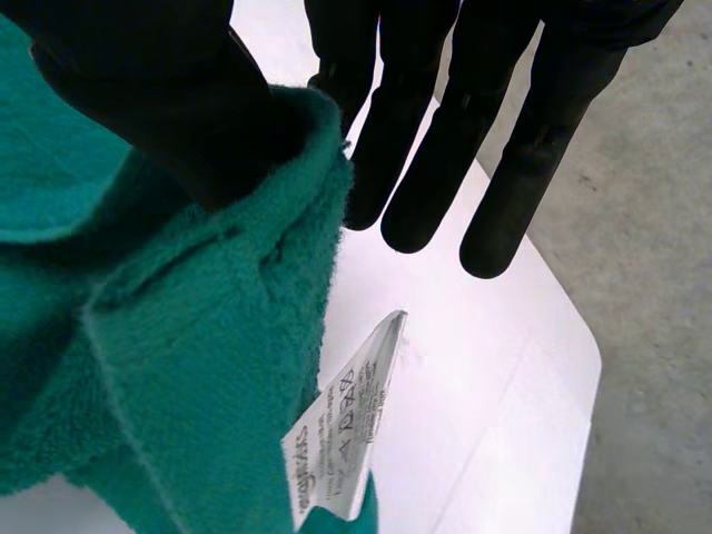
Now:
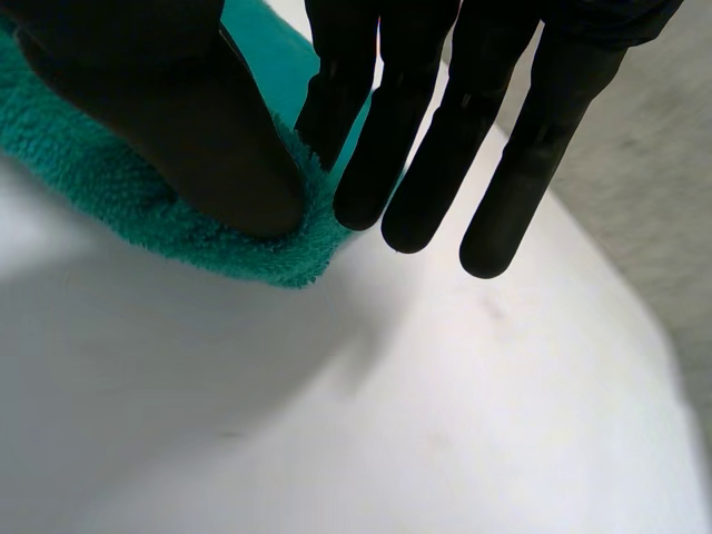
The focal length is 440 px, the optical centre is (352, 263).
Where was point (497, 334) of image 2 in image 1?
[399, 358]
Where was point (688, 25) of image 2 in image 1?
[638, 80]
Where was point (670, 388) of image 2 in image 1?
[581, 402]
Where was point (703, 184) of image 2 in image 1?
[643, 223]
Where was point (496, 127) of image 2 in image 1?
hidden
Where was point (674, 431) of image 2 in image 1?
[567, 439]
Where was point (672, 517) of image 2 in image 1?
[528, 507]
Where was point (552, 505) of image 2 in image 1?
[407, 491]
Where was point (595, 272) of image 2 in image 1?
[537, 294]
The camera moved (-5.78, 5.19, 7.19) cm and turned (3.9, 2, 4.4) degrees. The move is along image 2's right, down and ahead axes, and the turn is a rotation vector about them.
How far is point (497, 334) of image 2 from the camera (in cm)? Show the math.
Same point in image 1: (399, 358)
Lens distortion: small
Corrected for the turn = (399, 358) rotated by (-3.9, -2, -4.4) degrees = (393, 386)
Disparity in x = 393 - 497 = -104 px
Pixels from centre = 393 - 352 = 41 px
Depth = (focal length · move right - pixels from centre · move ahead) / disparity = (440 · (-5.78) - 41 · 7.19) / (-104) = (-2543.2 - 294.79) / (-104) = -2837.99 / (-104) = 27.3 cm
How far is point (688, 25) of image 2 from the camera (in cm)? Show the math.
Same point in image 1: (638, 80)
Lens distortion: small
Corrected for the turn = (638, 80) rotated by (-3.9, -2, -4.4) degrees = (597, 98)
Disparity in x = 597 - 688 = -91 px
Pixels from centre = 597 - 352 = 245 px
Depth = (focal length · move right - pixels from centre · move ahead) / disparity = (440 · (-5.78) - 245 · 7.19) / (-91) = (-2543.2 - 1761.55) / (-91) = -4304.75 / (-91) = 47.3 cm
